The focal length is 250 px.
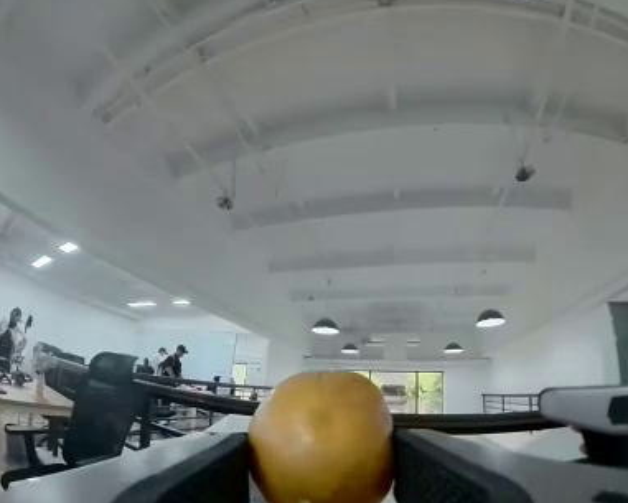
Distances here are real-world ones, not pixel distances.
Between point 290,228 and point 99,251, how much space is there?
2.938 metres

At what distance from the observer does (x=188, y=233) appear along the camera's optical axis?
3.644 metres

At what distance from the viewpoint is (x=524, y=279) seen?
180.41 inches

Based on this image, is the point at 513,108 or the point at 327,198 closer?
the point at 513,108

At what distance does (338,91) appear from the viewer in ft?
7.782

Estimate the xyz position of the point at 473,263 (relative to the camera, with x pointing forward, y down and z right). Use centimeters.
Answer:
(433.6, 11.3, 306.6)

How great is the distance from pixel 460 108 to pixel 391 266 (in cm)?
325.7

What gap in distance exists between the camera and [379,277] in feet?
17.792

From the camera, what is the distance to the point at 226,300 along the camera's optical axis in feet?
14.128

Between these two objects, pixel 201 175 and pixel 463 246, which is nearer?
pixel 201 175

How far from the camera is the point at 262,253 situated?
524.3cm

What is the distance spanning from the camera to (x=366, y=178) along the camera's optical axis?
343.4 centimetres

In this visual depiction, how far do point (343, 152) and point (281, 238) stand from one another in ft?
7.138

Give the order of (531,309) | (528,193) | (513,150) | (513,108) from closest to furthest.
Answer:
1. (513,108)
2. (513,150)
3. (528,193)
4. (531,309)

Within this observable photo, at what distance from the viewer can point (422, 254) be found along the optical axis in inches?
185.01

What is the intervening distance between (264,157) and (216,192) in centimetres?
96.5

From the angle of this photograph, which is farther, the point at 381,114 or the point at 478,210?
the point at 478,210

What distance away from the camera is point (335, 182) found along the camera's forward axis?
11.670 feet

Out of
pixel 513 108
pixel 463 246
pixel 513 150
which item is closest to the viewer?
pixel 513 108

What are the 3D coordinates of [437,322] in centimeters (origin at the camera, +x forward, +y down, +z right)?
(664.6, 197.6, 366.5)

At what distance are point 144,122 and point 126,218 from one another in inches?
45.36

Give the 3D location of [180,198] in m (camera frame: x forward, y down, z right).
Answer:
(3.513, -0.841, -1.959)

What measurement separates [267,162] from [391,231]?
91.95 inches
